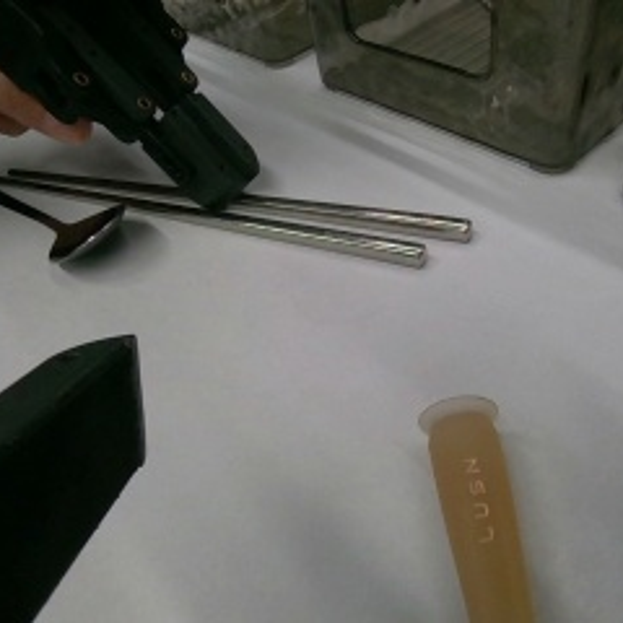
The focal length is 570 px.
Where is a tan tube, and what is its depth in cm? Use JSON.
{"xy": [458, 421], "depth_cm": 14.6}
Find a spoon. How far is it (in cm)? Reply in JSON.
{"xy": [81, 234], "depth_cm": 23.0}
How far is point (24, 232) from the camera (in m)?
0.255
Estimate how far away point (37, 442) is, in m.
0.065
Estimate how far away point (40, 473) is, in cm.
6.5
